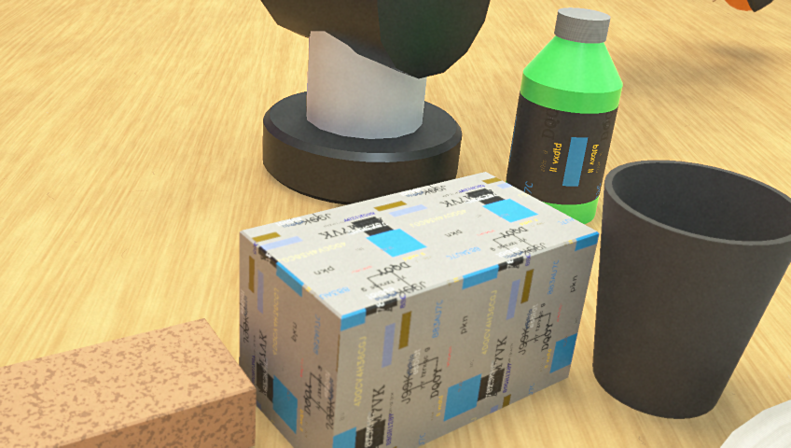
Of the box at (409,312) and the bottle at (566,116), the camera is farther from the bottle.
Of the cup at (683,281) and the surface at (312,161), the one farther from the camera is the surface at (312,161).
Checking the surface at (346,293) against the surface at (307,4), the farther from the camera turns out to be the surface at (307,4).
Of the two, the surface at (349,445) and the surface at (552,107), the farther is the surface at (552,107).
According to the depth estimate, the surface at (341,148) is 50 centimetres from the camera.
